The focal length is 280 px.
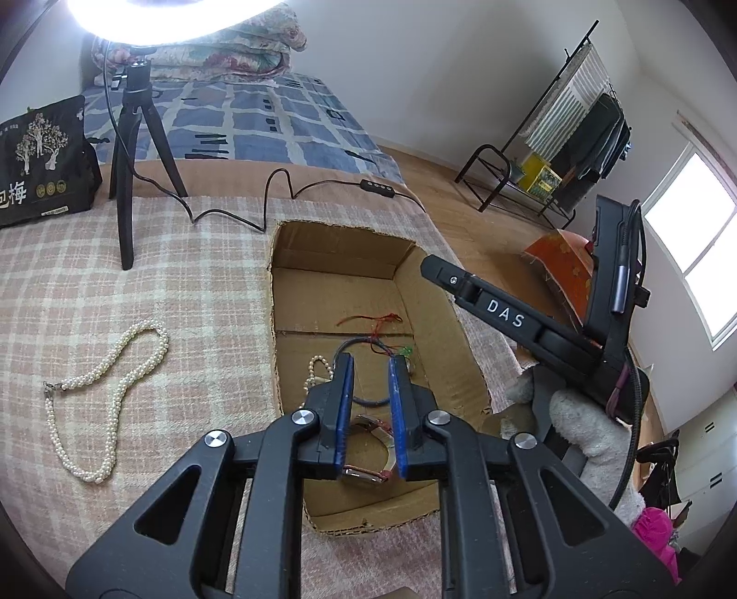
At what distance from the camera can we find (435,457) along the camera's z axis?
0.07 m

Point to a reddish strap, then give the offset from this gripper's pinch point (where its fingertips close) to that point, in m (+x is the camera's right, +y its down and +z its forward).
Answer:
(369, 461), offset (0.000, 0.104, 0.071)

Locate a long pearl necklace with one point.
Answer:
[106, 396]

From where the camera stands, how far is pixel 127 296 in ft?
0.63

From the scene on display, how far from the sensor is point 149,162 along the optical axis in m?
0.30

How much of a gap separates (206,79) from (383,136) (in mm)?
1186

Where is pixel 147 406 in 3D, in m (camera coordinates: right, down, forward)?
(-0.171, 0.089, 0.155)

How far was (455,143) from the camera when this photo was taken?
176.1 centimetres

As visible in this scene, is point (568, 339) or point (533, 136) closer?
point (568, 339)

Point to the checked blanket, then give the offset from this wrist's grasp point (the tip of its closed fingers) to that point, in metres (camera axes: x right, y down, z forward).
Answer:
(184, 277), offset (-0.181, -0.049, 0.106)

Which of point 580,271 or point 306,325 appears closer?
point 306,325

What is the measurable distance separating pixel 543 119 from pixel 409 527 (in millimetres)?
1982

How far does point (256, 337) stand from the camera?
0.24 m

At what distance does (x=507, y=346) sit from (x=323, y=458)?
370mm

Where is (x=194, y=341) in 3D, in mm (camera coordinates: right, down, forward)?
(-150, 43, 207)

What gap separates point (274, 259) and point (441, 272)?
0.17 m

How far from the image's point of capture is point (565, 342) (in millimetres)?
105

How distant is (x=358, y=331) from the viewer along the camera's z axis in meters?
0.28

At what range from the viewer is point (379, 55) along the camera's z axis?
1106 mm

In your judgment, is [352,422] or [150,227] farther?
[150,227]
